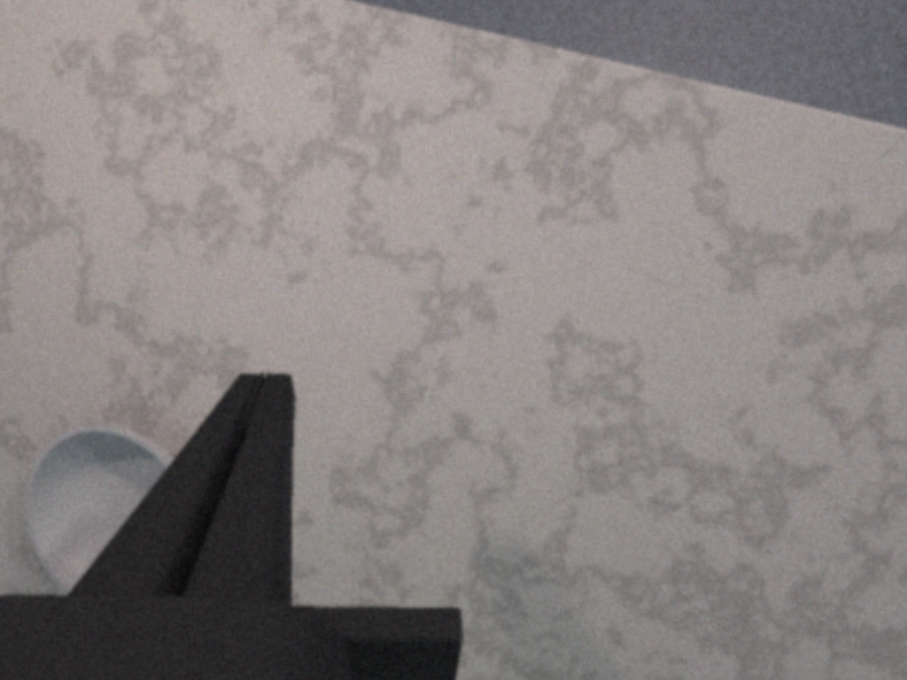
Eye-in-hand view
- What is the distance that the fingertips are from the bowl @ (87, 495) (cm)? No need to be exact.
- 21 cm
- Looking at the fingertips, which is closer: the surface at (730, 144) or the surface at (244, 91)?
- the surface at (244, 91)
